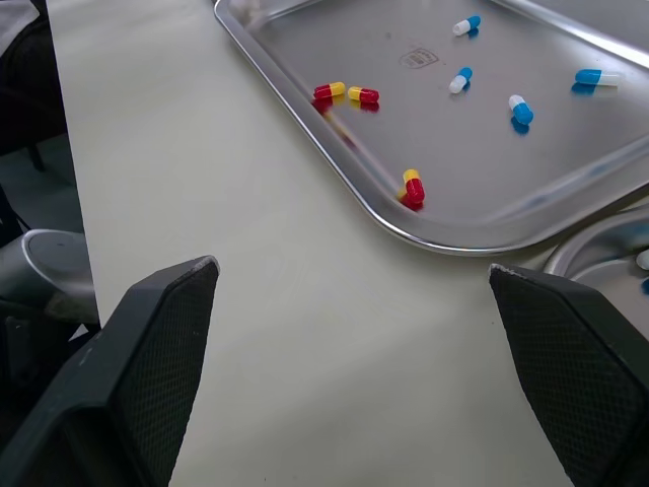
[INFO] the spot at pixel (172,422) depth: 7 cm
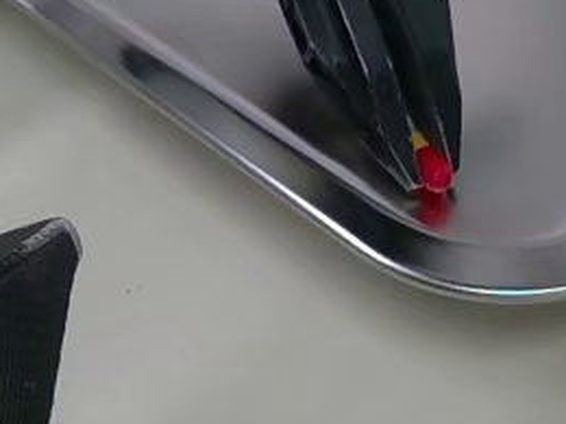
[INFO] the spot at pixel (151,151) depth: 23 cm
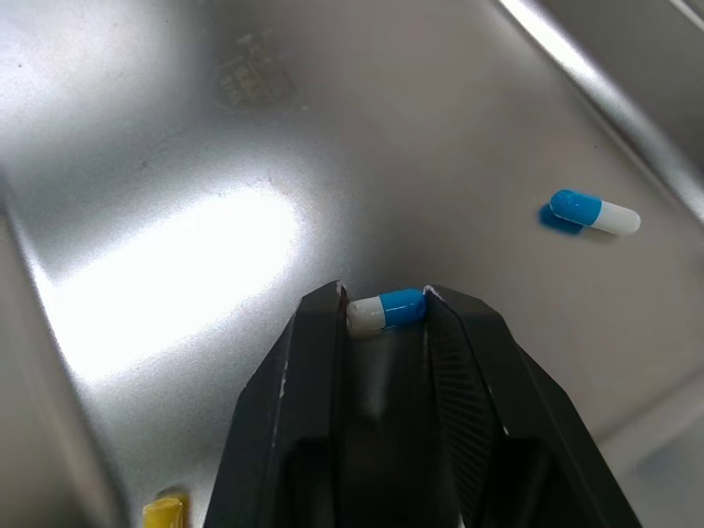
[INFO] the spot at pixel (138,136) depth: 11 cm
